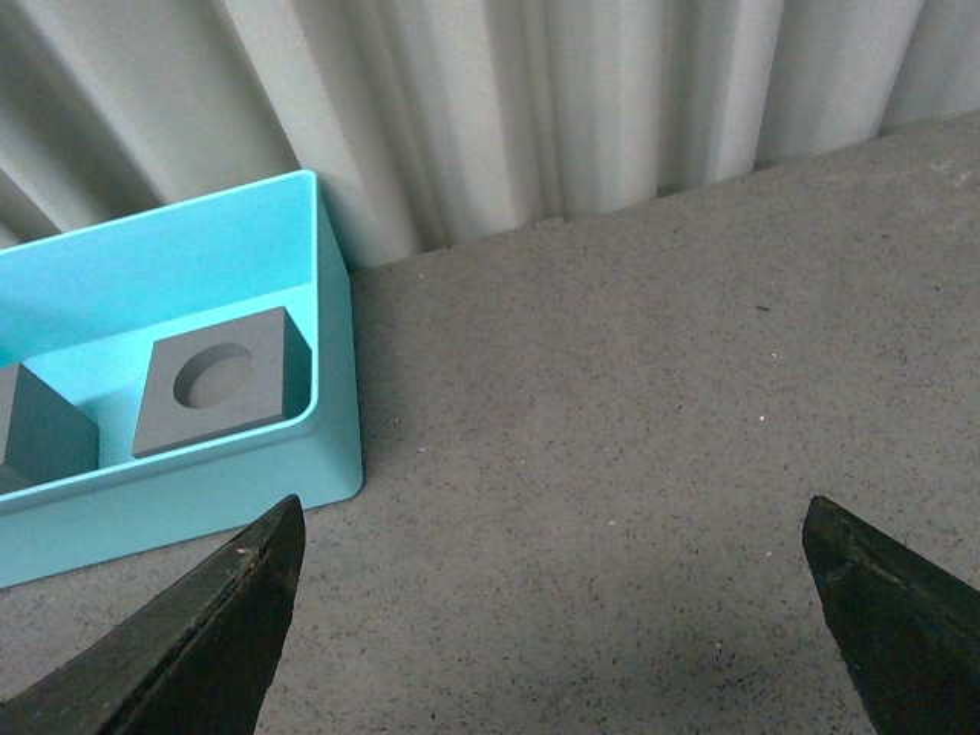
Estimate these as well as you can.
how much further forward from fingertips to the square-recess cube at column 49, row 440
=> That'd be 248 mm.
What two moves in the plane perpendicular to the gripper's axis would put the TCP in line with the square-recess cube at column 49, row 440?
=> It's 302 mm left and 168 mm down.
